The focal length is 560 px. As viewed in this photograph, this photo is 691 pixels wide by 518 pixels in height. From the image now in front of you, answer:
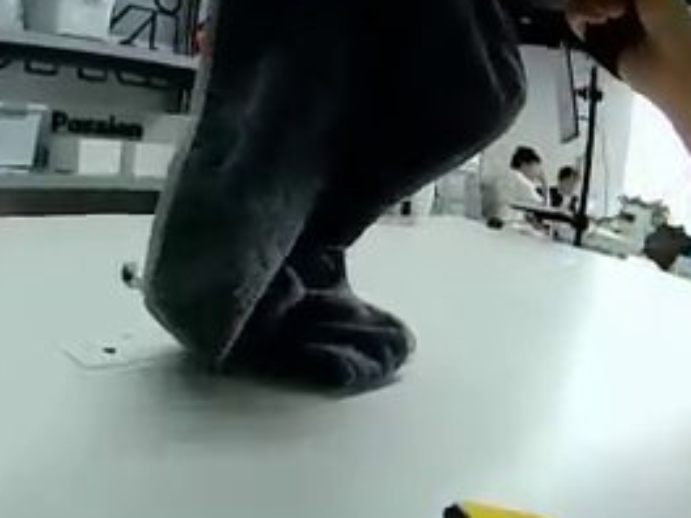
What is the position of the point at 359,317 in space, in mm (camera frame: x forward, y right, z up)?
(484, 13, -51)

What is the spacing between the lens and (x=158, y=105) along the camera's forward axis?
333.0 centimetres

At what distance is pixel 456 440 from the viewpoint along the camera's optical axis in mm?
378

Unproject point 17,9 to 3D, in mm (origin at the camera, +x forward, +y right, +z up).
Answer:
(1827, -1297, 1066)

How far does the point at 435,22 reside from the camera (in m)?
0.30

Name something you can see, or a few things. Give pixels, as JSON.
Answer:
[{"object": "dark towel", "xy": [323, 100]}]

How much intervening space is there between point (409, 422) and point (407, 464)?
0.201ft

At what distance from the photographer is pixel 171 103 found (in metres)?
3.41

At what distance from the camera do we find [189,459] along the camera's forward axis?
294 mm

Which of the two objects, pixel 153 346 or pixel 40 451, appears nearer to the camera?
pixel 40 451

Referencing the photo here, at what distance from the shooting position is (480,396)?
46.8 cm

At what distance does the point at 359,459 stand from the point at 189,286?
6.09 inches

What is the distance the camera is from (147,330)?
478 millimetres

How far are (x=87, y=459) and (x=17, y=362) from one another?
0.14m

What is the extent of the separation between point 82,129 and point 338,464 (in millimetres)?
3084

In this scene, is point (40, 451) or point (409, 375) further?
point (409, 375)

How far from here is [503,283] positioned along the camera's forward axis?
101.6cm

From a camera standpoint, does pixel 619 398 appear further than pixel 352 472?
Yes
